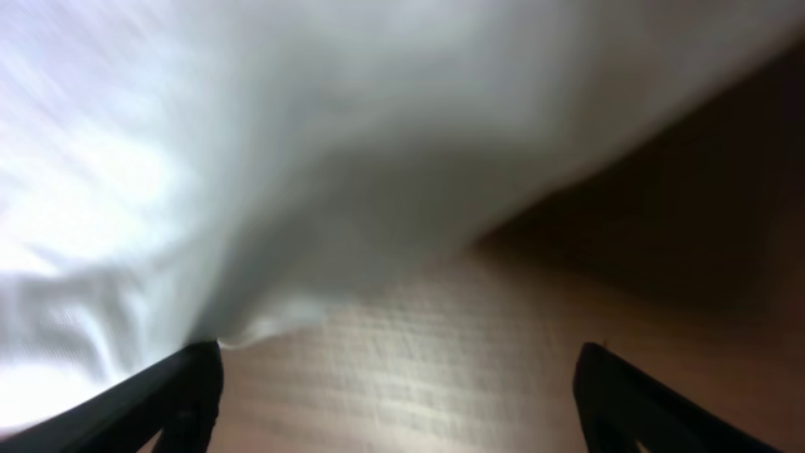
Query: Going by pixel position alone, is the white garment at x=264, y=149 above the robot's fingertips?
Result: Yes.
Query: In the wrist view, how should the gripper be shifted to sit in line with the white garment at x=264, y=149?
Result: That's 1.7 inches to the left and 1.5 inches up.
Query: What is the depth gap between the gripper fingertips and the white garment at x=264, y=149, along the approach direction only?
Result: 2.3 inches from the fingertips.
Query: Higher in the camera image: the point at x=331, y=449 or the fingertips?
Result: The fingertips are higher in the camera image.
